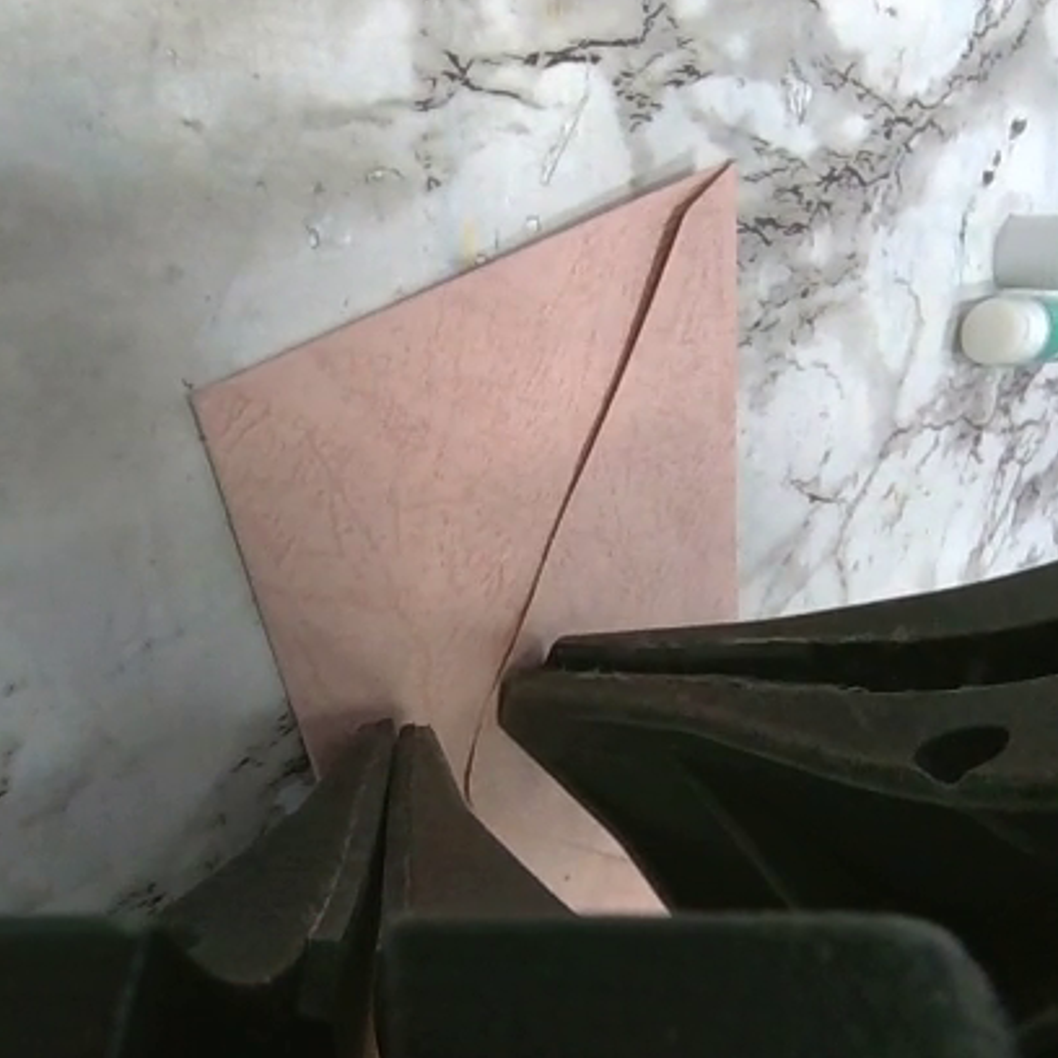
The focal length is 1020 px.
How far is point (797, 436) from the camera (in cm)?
22.7
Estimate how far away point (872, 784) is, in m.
0.111
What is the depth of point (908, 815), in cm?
11.0
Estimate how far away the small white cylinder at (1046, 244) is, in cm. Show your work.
Real span: about 2.0 cm
Opposite edges: (1046, 216), (1046, 289)
Span in pixels = 289 - 216 = 73 px
Distance from the camera = focal length * real span / span in pixels = 1020 * 2.0 / 73 = 27.9 cm
